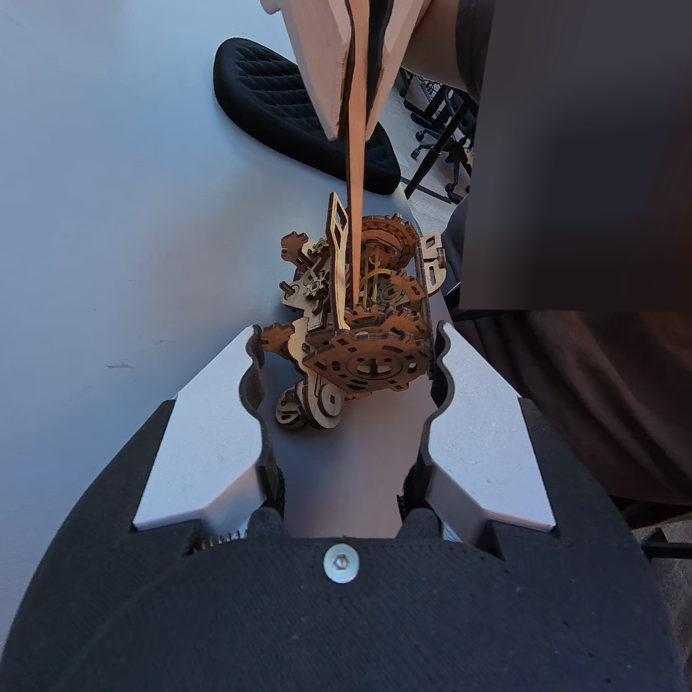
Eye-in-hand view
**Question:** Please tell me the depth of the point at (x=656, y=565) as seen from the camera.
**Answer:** Looks like 149.8 centimeters.

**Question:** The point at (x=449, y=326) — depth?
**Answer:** 12.4 centimeters from the camera.

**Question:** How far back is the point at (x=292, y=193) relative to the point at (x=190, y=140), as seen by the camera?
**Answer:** It's 3.2 centimeters deeper.

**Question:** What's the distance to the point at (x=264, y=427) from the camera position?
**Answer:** The depth is 8.0 centimeters.

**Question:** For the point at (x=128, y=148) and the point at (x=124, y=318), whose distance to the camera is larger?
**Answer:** The more distant is the point at (x=128, y=148).

